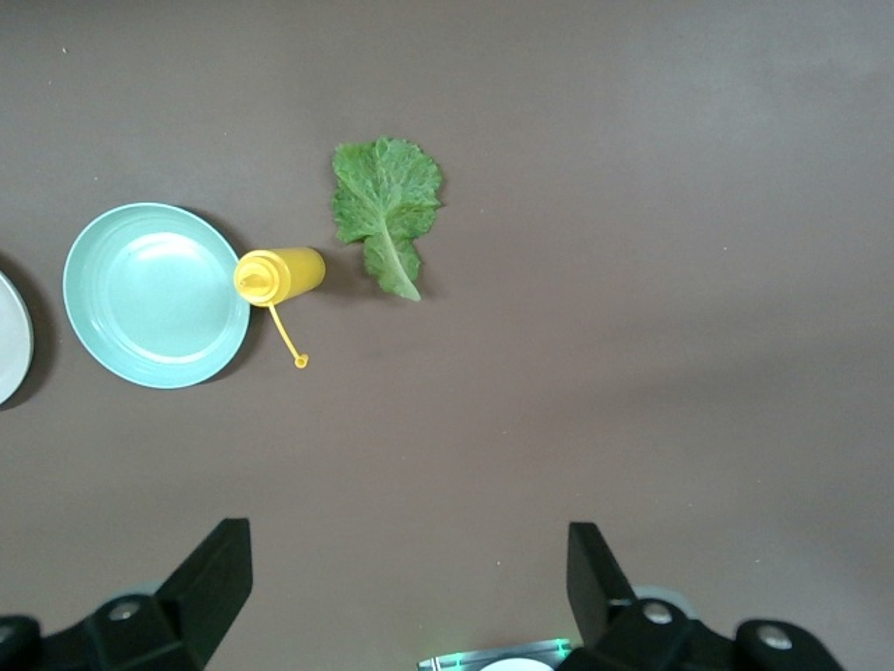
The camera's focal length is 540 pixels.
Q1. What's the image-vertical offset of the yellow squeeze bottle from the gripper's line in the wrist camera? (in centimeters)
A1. That's 7.7 centimeters up, gripper frame.

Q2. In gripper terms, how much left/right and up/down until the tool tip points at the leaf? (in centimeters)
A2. The offset is 5.1 centimeters to the left and 15.1 centimeters up.

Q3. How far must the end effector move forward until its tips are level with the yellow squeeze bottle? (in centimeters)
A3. Approx. 28.9 centimeters.

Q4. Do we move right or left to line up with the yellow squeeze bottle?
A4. Left, no doubt.

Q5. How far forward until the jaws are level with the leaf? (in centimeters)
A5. 41.3 centimeters forward.

